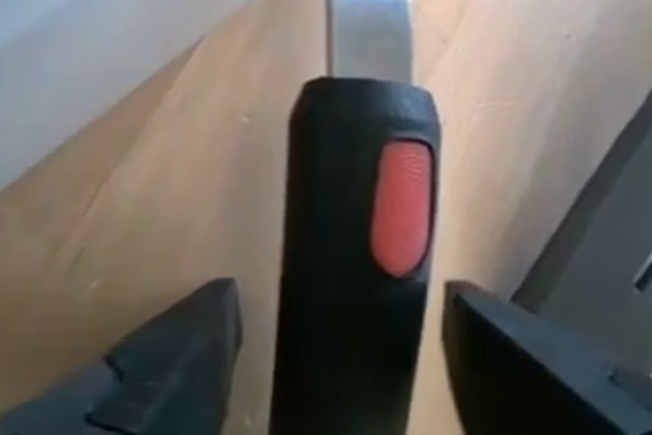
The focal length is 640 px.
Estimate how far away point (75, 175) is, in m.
0.086
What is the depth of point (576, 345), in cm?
8.0
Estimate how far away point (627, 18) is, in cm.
17.6
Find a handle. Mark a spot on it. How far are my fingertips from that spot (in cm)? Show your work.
Where the fingertips would meet: pixel (334, 307), depth ≈ 11.0 cm
Handle: pixel (363, 144), depth ≈ 8.2 cm
Ahead = object depth − fingertip depth = 8.2 − 11.0 = -2.8 cm
Right of the fingertips ≈ 0.1 cm
Down from the fingertips ≈ -2.6 cm
Distance = √(ahead² + right² + down²) = √((-2.8)² + 0.1² + (-2.6)²) = 3.8 cm
